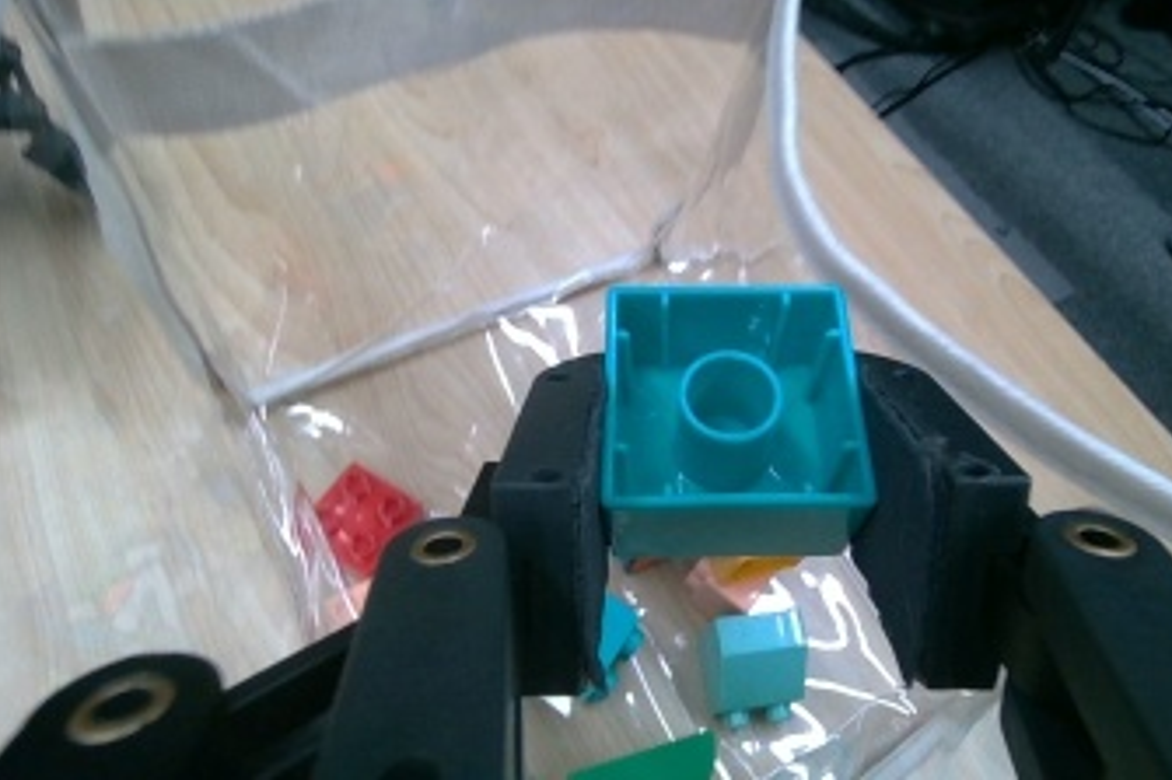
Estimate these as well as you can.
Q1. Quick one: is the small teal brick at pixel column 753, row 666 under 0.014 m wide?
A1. No

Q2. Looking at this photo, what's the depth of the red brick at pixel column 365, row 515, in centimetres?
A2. Looks like 27.1 cm.

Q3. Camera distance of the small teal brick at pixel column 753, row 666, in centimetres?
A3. Close to 25.9 cm.

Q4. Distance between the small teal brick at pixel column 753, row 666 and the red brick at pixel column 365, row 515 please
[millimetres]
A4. About 146 mm apart.

